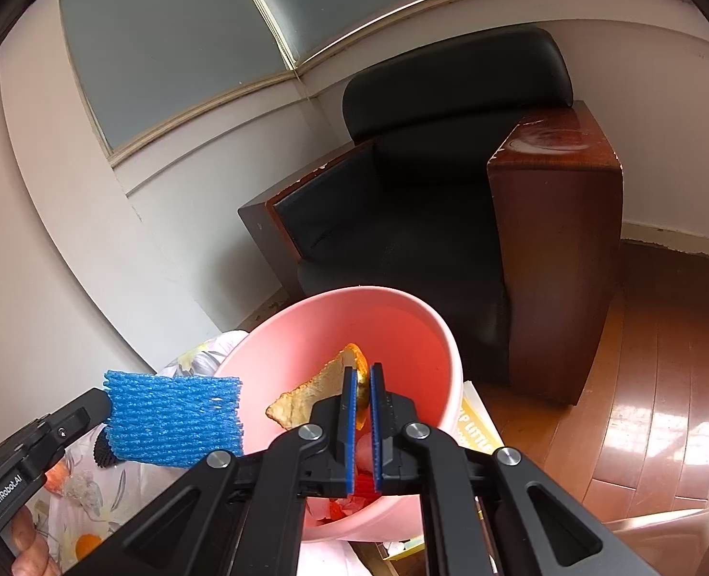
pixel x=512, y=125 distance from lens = 0.619 meters
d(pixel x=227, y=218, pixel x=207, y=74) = 0.672 meters
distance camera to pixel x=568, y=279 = 0.340 meters
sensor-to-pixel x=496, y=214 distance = 0.357 meters
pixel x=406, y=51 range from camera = 0.831 meters
